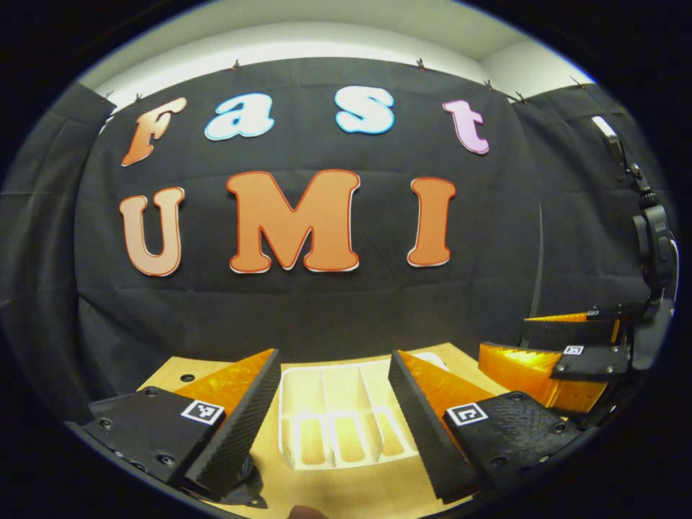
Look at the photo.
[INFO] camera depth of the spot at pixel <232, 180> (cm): 56.7
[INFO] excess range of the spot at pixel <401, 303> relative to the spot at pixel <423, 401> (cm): 65.2
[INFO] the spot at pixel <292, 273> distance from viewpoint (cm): 65.1
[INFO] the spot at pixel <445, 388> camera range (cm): 9.2
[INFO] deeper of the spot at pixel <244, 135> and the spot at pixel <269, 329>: spot at pixel <269, 329>
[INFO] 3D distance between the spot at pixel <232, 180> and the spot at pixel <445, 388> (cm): 68.9
